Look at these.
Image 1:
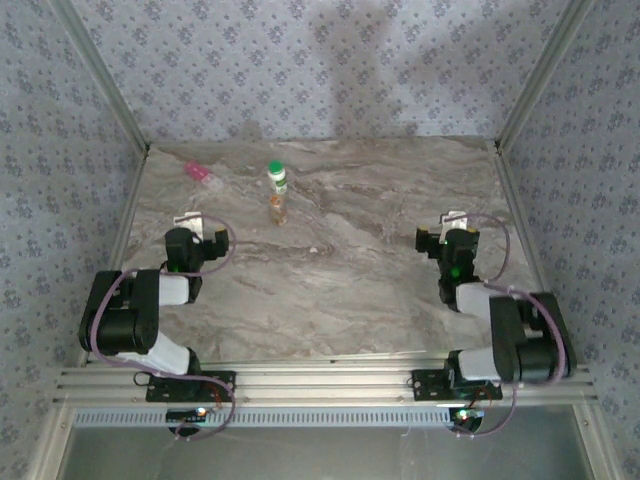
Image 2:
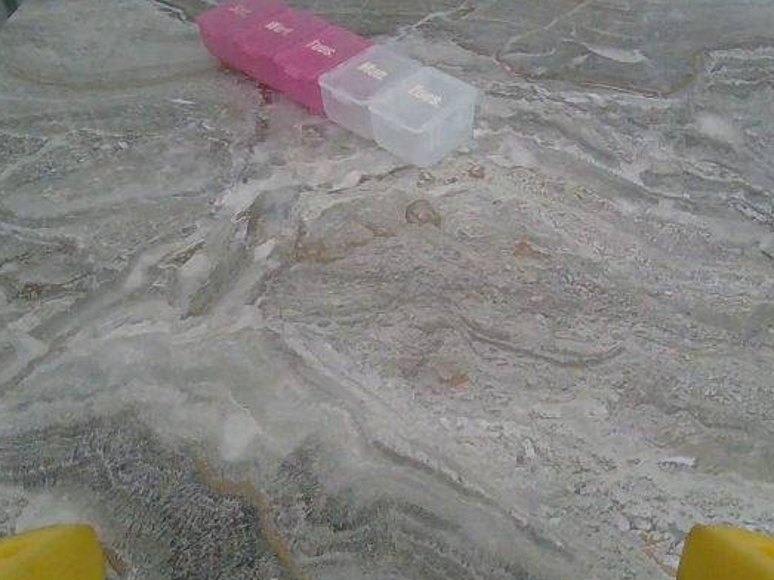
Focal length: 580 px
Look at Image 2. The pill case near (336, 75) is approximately 4.0 cm in width.
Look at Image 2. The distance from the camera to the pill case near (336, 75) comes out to 24.2 cm.
